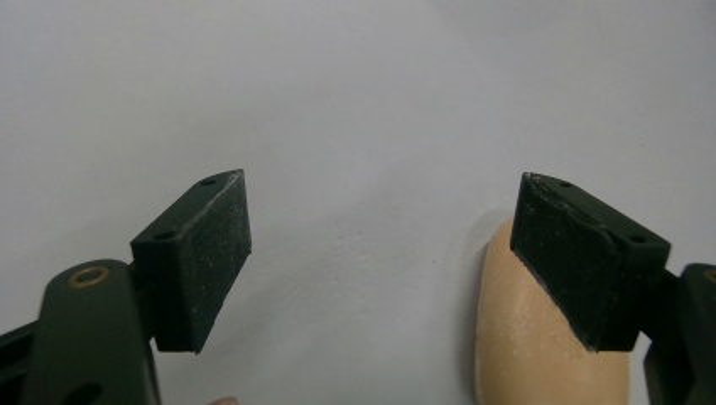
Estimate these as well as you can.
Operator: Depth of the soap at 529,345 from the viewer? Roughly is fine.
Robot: 13 centimetres.
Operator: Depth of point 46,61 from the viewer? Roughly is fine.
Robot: 17 centimetres.
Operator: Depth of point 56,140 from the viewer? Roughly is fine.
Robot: 16 centimetres.
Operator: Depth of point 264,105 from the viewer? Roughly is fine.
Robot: 18 centimetres.
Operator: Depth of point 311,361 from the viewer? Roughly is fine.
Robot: 14 centimetres.
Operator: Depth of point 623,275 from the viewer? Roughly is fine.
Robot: 7 centimetres.
